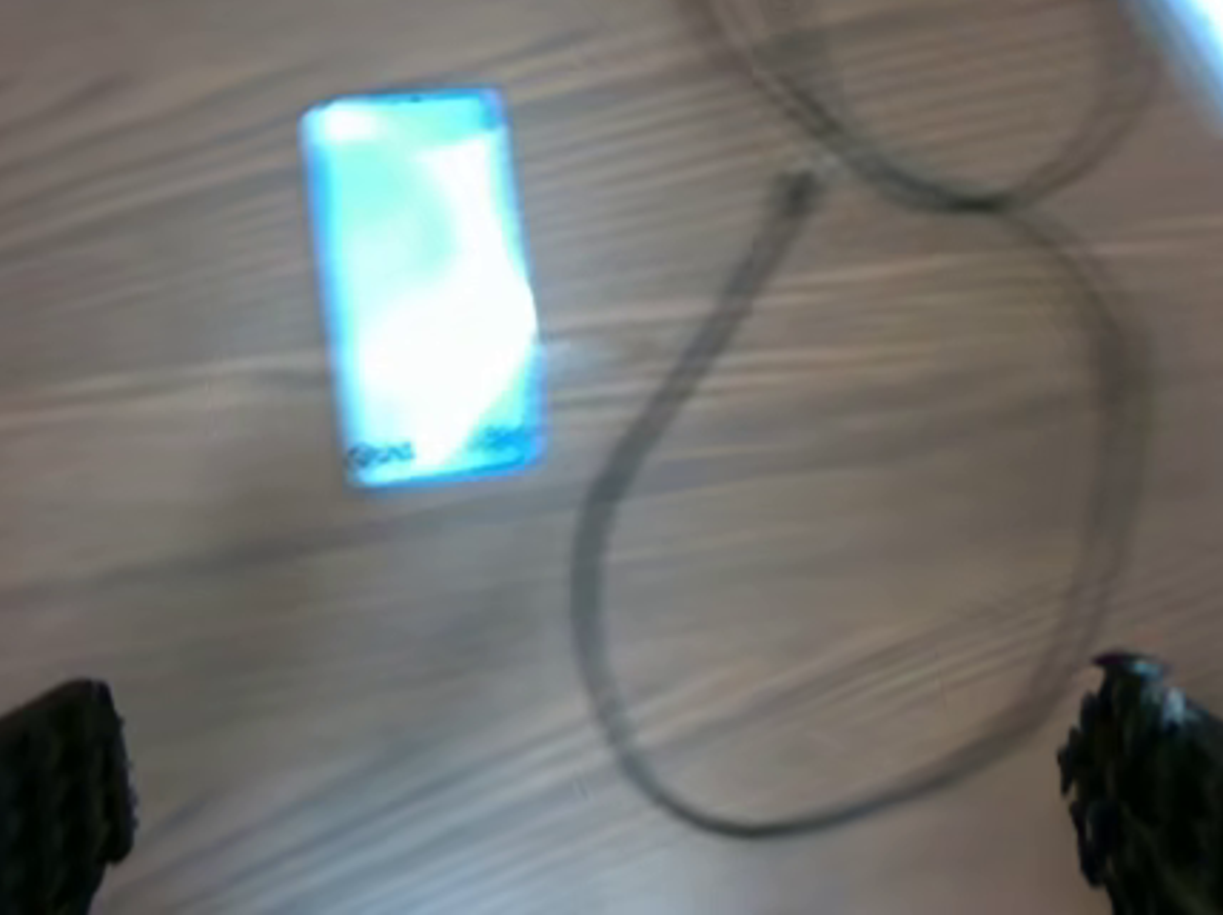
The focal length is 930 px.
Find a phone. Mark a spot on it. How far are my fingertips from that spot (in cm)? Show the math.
Where the fingertips would meet: pixel (563, 731), depth ≈ 9.5 cm
Phone: pixel (409, 158), depth ≈ 37.9 cm
Forward = object depth - fingertip depth = 37.9 - 9.5 = 28.4 cm
Right of the fingertips ≈ -6.6 cm
Down from the fingertips ≈ -13.4 cm
Distance = sqrt(forward^2 + right^2 + down^2) = sqrt(28.4^2 + (-6.6)^2 + (-13.4)^2) = 32.1 cm
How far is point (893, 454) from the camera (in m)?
0.427
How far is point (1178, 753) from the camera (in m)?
0.079
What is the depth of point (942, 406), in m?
0.433
